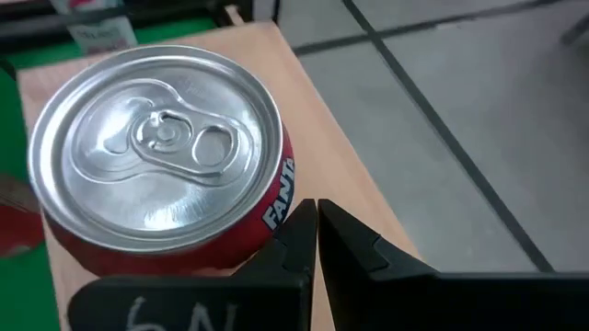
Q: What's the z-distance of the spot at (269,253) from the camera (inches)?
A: 2.6 inches.
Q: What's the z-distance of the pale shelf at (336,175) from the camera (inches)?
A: 8.3 inches.
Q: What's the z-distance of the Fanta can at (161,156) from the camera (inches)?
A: 3.8 inches.
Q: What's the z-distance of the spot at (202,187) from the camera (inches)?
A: 3.7 inches.
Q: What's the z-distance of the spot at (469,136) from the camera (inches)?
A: 61.7 inches.
